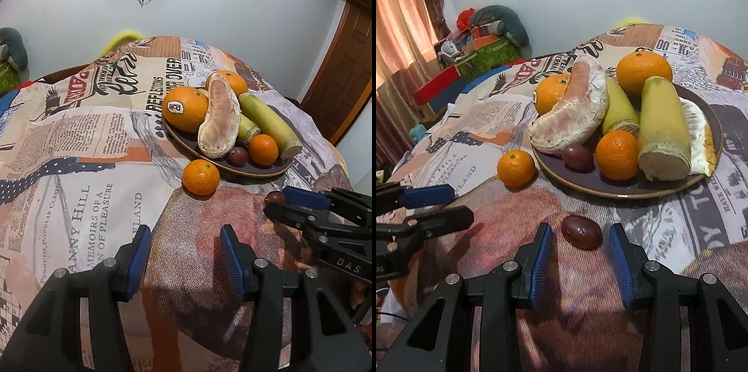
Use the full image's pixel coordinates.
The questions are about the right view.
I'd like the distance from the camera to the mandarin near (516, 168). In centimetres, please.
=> about 15.4 centimeters
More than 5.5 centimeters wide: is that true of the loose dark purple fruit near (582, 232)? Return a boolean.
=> false
